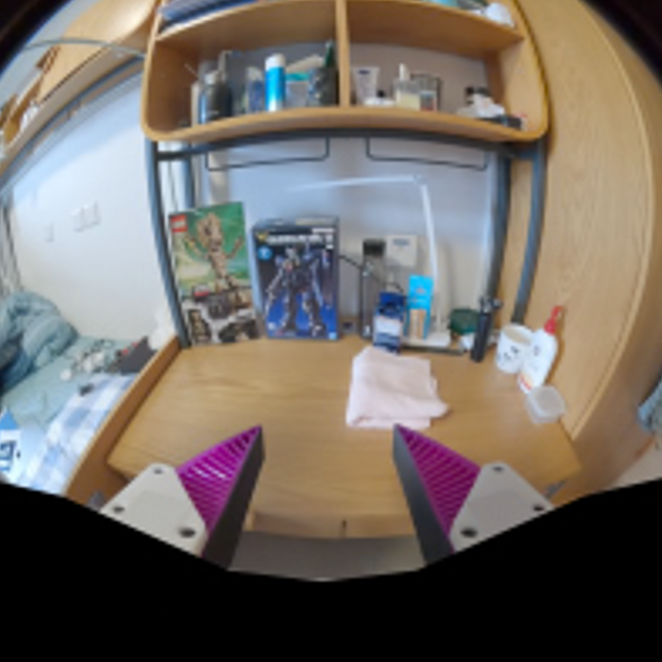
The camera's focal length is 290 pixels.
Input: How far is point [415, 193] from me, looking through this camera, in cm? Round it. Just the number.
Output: 72
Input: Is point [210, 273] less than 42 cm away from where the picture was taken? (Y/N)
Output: N
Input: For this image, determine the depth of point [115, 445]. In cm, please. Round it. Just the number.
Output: 44
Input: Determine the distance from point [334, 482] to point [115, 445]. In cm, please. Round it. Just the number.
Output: 44
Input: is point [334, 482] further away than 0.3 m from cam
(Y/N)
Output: Y
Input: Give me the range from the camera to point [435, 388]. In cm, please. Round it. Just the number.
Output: 59
